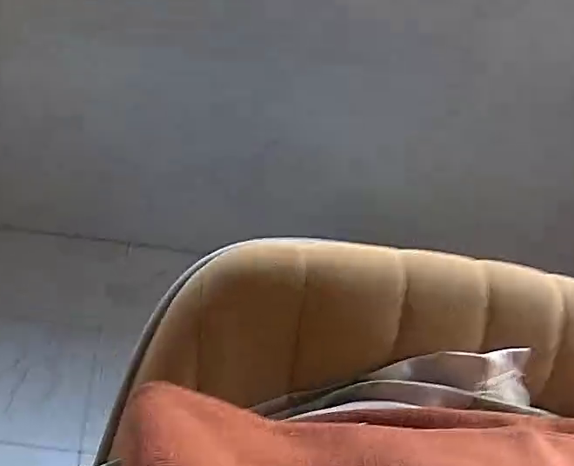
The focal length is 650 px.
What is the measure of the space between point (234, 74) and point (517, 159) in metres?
0.665

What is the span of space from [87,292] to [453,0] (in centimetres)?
96.2

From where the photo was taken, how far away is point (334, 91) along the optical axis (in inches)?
52.20

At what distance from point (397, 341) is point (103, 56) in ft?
3.567

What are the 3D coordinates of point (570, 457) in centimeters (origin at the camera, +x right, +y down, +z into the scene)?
(14.5, 10.7, 29.1)

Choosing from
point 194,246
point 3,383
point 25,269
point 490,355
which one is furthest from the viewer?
point 194,246

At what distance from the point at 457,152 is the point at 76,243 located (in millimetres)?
883

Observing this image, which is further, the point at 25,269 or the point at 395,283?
the point at 25,269

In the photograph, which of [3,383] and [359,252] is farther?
[3,383]

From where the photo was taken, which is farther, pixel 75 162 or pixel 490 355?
pixel 75 162

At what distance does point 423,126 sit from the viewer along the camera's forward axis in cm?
138.5

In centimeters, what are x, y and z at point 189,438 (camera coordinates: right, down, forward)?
(-3.5, 7.3, 22.2)

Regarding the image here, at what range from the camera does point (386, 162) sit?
1439 millimetres

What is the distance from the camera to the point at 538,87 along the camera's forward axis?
1.330 metres

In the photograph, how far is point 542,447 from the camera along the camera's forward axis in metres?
0.284

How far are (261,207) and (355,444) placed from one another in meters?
1.249

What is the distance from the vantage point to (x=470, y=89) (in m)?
1.335

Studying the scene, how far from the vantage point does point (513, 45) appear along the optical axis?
1271 mm

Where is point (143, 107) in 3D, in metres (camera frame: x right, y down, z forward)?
(-0.293, -0.267, 1.315)

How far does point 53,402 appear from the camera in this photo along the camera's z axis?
1.097m

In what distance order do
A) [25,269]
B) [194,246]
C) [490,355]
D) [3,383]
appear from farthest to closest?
[194,246] → [25,269] → [3,383] → [490,355]

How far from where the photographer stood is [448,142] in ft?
4.628

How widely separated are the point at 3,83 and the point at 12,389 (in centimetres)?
62.8
